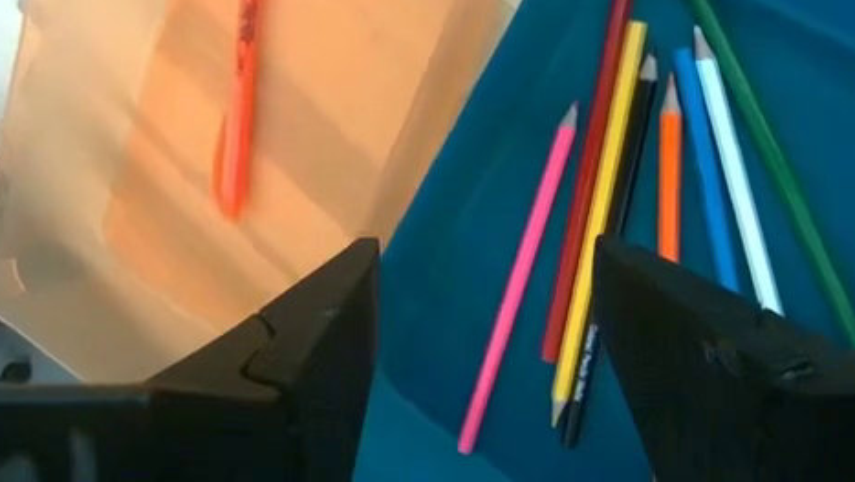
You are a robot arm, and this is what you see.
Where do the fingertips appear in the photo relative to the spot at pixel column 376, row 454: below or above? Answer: above
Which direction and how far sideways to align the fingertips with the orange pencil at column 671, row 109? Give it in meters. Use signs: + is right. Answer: 0.083
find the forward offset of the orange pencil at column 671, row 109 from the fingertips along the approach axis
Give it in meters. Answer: 0.125
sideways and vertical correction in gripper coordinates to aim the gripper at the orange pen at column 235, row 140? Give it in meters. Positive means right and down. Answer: -0.110, 0.043
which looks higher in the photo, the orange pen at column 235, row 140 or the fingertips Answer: the orange pen at column 235, row 140
